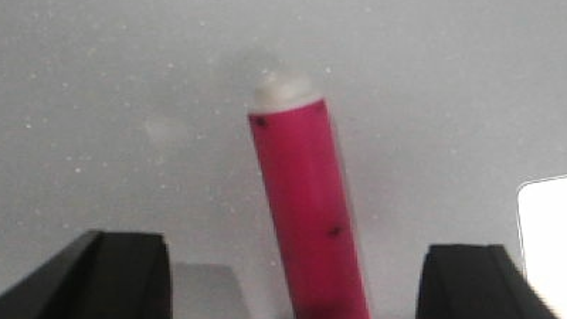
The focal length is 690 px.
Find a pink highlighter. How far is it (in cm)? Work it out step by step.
Pixel: (289, 115)
Endpoints: (291, 298), (362, 282)
Size in pixels = sqrt((362 - 291)**2 + (298 - 282)**2) = 73 px
True size ~ 1.4 cm
Depth = focal length * true size / size in pixels = 690 * 1.4 / 73 = 13.2 cm
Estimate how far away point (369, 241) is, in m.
0.15
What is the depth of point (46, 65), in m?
0.14
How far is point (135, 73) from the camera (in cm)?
14.3
